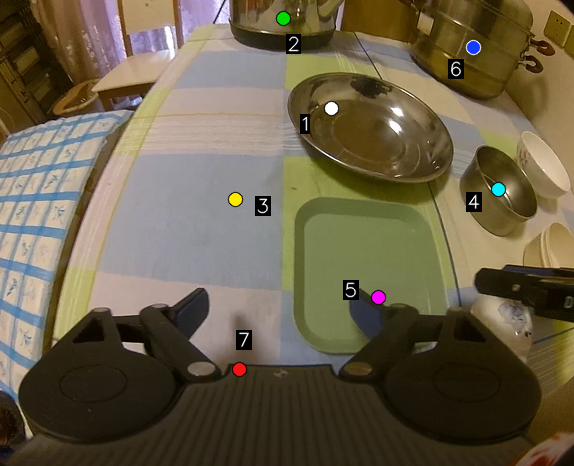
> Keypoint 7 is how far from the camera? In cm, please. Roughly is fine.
~6 centimetres
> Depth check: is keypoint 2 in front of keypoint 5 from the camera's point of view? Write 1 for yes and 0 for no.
0
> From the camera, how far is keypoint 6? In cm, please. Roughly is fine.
~31 centimetres
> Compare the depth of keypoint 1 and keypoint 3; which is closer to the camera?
keypoint 3
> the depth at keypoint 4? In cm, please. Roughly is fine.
~28 centimetres
